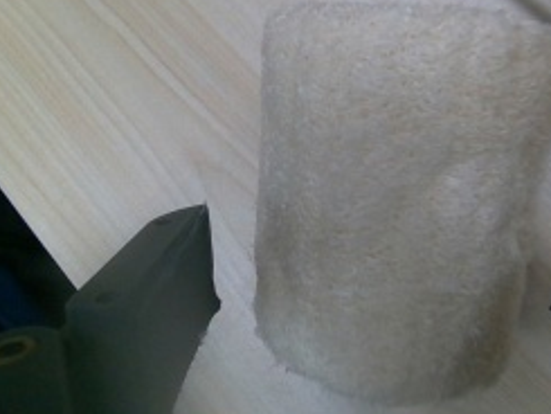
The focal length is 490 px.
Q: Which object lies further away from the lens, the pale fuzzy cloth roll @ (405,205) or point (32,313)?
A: point (32,313)
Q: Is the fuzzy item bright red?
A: No, it's pale beige-grey.
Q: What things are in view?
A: A pale fuzzy block-like item, a dark gripper finger and a light wood-grain surface are in view.
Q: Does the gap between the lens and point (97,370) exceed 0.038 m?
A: yes
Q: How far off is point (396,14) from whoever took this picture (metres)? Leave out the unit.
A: 0.082
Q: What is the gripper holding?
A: Nothing visible.
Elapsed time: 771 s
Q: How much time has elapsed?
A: 771 seconds have elapsed.
